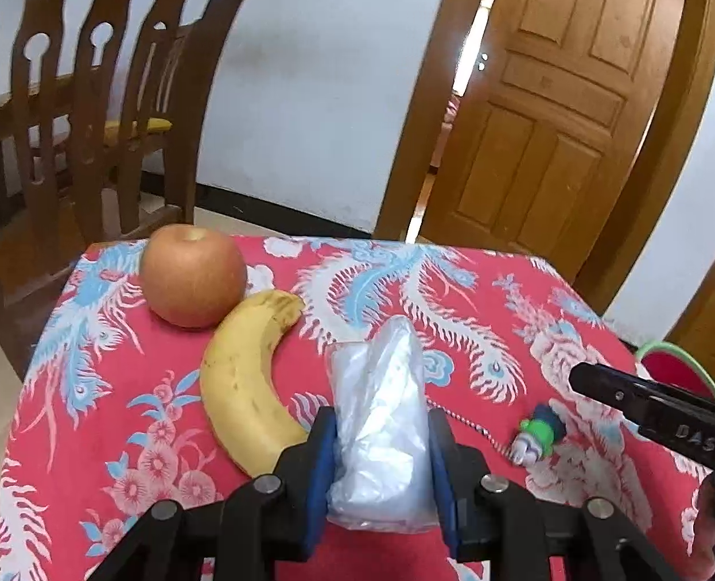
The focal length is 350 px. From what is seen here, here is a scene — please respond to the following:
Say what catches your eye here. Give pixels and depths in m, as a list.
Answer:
- worktop (103,407): 0.157 m

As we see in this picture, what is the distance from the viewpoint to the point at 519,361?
0.266m

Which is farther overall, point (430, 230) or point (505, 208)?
point (430, 230)

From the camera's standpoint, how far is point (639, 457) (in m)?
0.194

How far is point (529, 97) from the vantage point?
1195 mm

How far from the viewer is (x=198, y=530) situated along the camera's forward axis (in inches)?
2.35

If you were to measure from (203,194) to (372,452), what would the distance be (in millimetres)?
1711

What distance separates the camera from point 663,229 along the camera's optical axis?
91.6 cm

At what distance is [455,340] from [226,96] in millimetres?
1468

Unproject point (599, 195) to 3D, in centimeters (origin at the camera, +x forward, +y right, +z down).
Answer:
(115.7, 96.8, -41.8)

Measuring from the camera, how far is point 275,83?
1188 mm

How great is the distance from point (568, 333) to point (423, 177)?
3.771 feet

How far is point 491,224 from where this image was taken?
4.994 ft

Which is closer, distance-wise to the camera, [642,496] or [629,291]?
[642,496]

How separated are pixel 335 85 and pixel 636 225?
1.191 meters

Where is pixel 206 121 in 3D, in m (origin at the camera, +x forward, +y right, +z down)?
(1.349, -0.678, -0.762)

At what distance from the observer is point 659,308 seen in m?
1.050

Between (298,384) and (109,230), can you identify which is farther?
(109,230)
